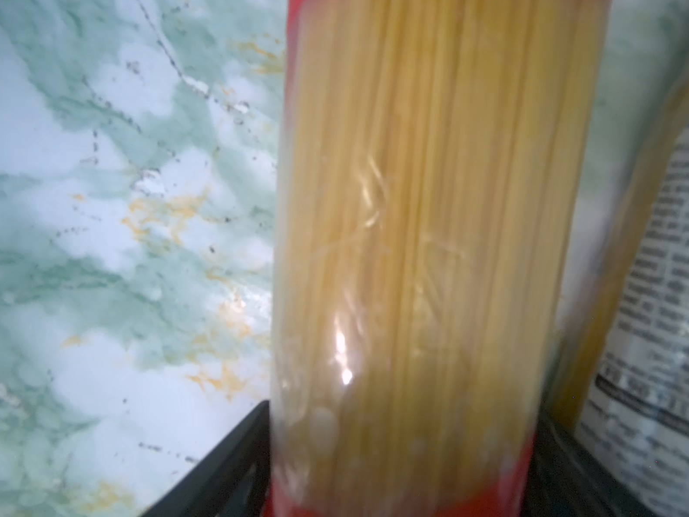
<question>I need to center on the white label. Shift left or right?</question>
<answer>Looks like right.</answer>
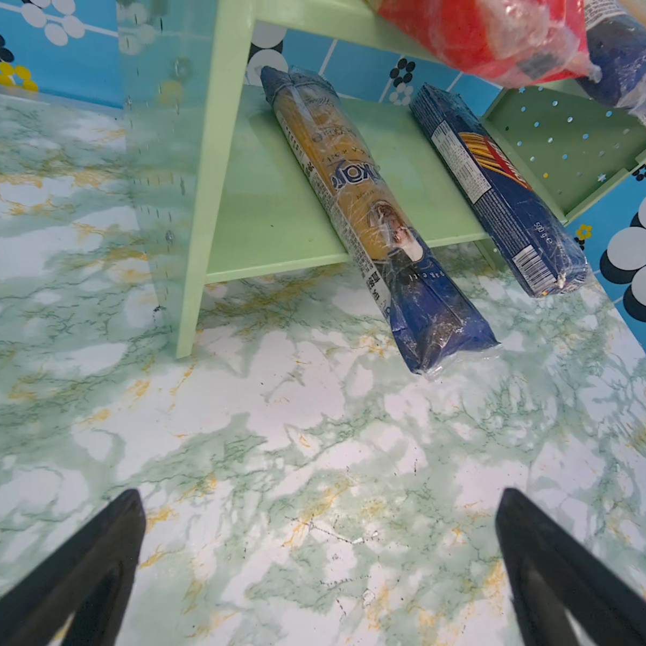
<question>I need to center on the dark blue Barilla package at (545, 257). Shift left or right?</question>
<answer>Looks like right.</answer>
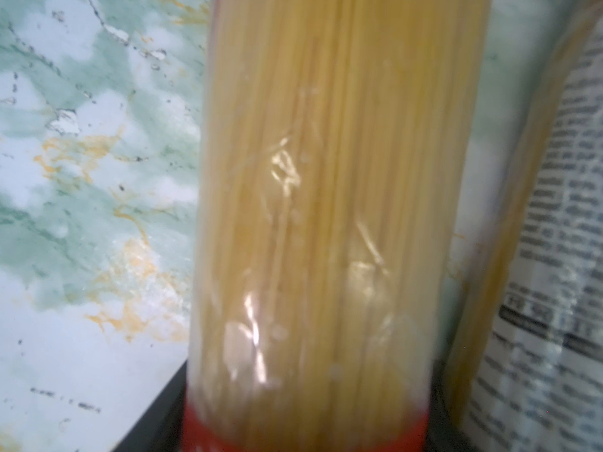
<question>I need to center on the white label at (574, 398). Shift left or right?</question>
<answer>Looks like right.</answer>
